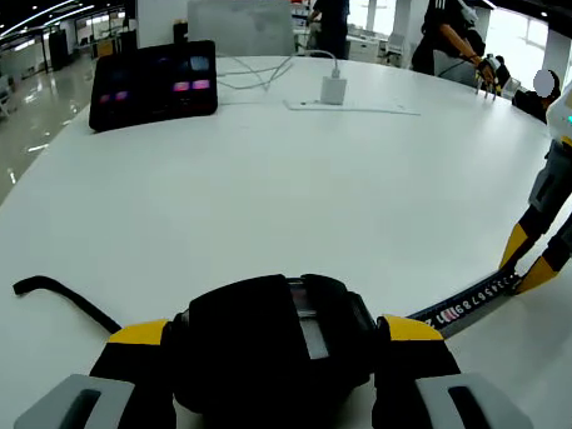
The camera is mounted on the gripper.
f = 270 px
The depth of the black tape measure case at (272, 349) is 0.08m.
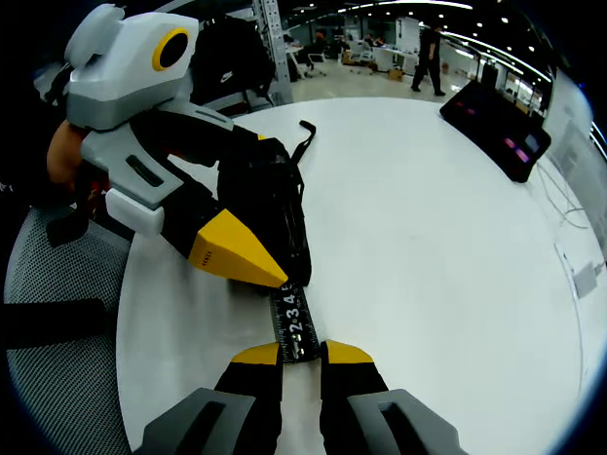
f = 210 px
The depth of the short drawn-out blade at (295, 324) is 0.11m.
